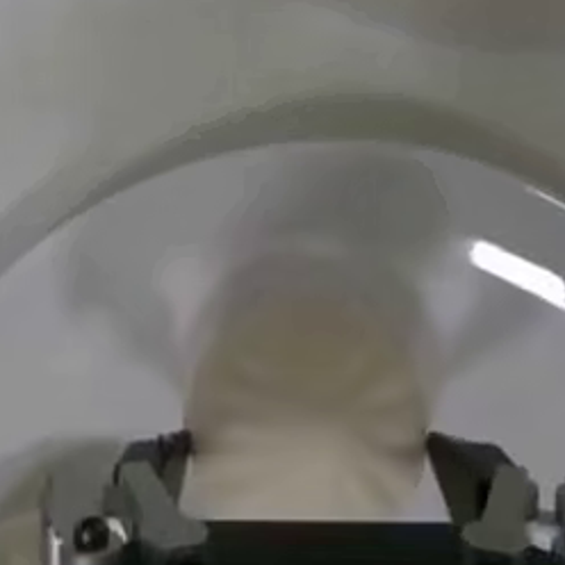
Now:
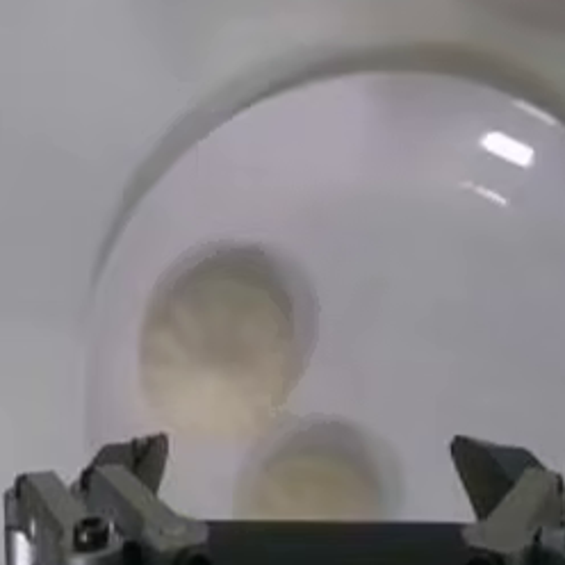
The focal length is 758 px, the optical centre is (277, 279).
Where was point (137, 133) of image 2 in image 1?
out of view
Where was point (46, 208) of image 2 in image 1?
out of view
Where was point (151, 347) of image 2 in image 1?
out of view
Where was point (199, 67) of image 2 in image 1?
out of view
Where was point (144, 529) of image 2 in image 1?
on the gripper
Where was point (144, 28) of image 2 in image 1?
out of view
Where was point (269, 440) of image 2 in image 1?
out of view
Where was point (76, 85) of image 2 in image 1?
out of view
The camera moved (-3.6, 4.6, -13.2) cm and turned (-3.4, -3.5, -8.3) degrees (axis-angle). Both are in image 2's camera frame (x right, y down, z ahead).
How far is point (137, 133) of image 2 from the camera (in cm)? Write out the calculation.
Same point in image 1: out of view, so can't triangulate
Depth ≈ 39.1 cm
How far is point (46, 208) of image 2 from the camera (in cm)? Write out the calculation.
Same point in image 1: out of view, so can't triangulate
Depth ≈ 39.0 cm
